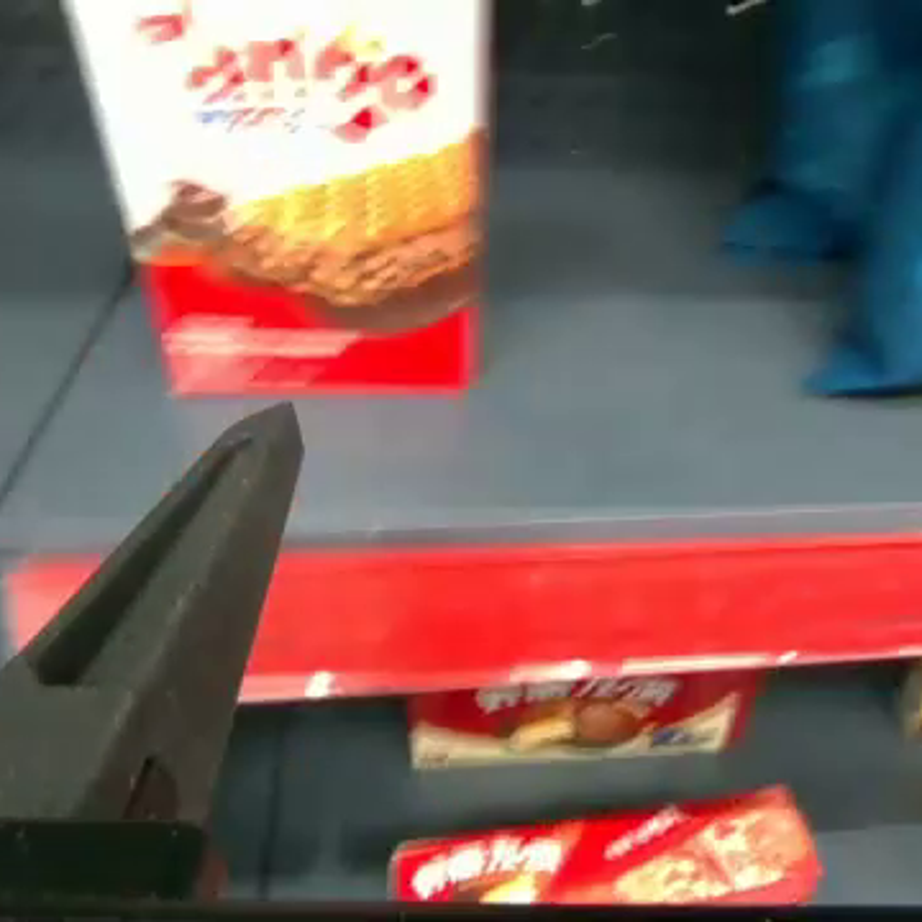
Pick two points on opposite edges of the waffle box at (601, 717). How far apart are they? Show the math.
Actual span ≈ 26.7 cm
Endpoints: (409, 729), (749, 709)
Span in the image = √((749 - 409)² + (729 - 709)²) = 341 px
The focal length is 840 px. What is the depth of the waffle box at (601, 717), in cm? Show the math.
Depth = focal length × actual span / span in the image = 840 × 26.7 / 341 = 65.8 cm
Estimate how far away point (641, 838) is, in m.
0.527
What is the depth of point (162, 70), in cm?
26.7
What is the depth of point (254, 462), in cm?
10.8
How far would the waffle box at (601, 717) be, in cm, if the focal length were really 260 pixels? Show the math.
Depth = focal length × actual span / span in the image = 260 × 26.7 / 341 = 20.4 cm
